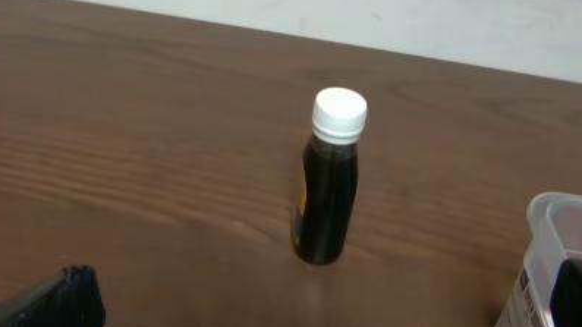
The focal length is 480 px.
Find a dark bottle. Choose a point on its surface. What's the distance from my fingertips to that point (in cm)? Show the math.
Where the fingertips would meet: pixel (311, 287), depth ≈ 9.5 cm
Dark bottle: pixel (339, 110), depth ≈ 26.0 cm
Ahead = object depth - fingertip depth = 26.0 - 9.5 = 16.5 cm
Right of the fingertips ≈ 1.3 cm
Down from the fingertips ≈ -3.8 cm
Straight-line distance = √(ahead² + right² + down²) = √(16.5² + 1.3² + (-3.8)²) = 17.0 cm
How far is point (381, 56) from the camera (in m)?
0.604
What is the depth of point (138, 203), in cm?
33.6
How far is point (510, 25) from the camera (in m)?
0.584
